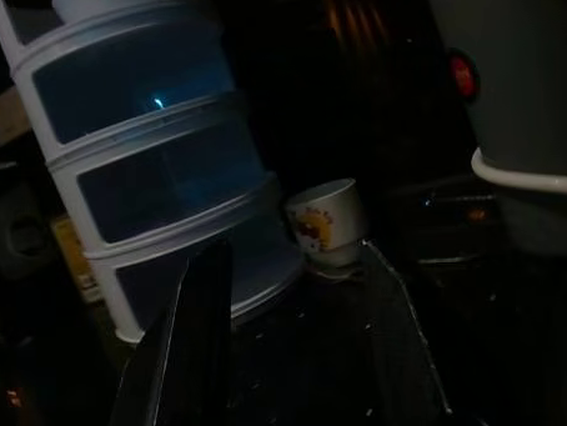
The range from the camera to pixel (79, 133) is 0.499 metres.
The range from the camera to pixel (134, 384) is 0.071 metres.
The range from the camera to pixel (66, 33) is 0.484 metres.
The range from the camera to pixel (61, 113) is 0.496 metres.
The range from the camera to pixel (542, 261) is 0.421 metres.
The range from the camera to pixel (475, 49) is 0.388 metres.
